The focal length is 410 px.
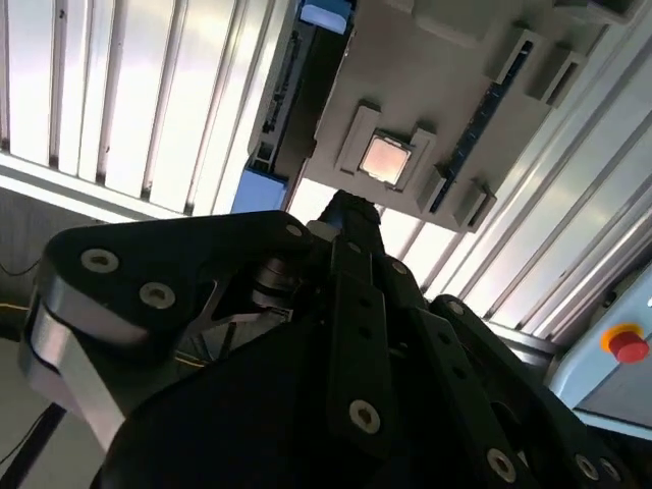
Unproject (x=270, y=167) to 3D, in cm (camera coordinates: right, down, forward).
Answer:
(-2.4, -3.3, 17.9)

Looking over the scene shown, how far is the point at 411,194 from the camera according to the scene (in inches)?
13.47

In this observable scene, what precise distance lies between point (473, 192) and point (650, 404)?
340mm

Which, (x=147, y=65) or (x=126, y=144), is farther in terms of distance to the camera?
(x=126, y=144)

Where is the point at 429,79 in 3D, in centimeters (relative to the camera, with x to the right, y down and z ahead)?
(7.7, -12.0, 29.6)

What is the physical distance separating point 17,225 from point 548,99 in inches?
64.22

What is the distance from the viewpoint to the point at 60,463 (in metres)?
1.269

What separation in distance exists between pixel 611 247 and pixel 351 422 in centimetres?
41.3

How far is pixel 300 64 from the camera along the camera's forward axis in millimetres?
158

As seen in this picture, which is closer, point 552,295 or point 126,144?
point 126,144

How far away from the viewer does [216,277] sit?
9.4 cm

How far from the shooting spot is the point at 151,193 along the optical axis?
363 millimetres

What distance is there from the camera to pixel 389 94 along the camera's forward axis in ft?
0.990

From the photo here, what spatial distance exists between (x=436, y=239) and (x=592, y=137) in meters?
0.150

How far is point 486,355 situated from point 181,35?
30.0 centimetres

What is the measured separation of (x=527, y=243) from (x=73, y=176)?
1.370 ft

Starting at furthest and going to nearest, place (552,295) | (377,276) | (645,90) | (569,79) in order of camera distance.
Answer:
(552,295) > (645,90) > (569,79) > (377,276)

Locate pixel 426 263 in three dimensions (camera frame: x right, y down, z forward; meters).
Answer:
(0.099, 0.020, 0.394)

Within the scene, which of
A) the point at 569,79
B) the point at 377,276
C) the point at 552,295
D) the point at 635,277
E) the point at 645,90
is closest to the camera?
the point at 377,276

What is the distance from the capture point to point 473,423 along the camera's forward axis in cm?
7.2

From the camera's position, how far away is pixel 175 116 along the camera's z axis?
0.326 metres

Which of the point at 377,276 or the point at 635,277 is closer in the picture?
the point at 377,276

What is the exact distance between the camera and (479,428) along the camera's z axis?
7.2 cm
